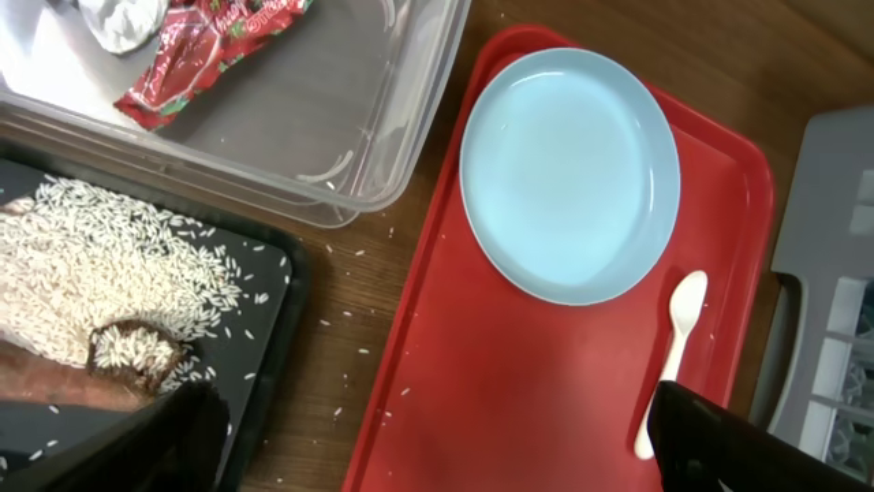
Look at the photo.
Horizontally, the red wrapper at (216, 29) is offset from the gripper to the left.
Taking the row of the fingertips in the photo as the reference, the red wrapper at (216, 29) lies above it.
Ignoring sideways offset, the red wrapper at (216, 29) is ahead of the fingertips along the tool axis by 8 inches.
